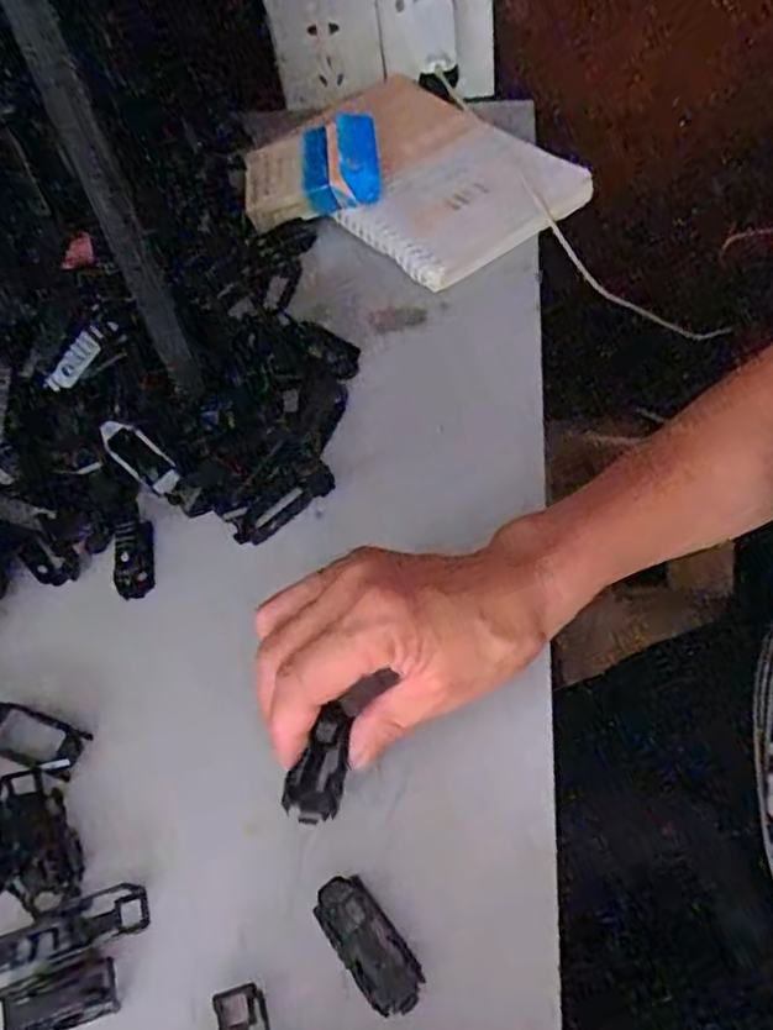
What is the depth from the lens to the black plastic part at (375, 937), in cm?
29.3
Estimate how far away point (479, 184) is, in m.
0.541
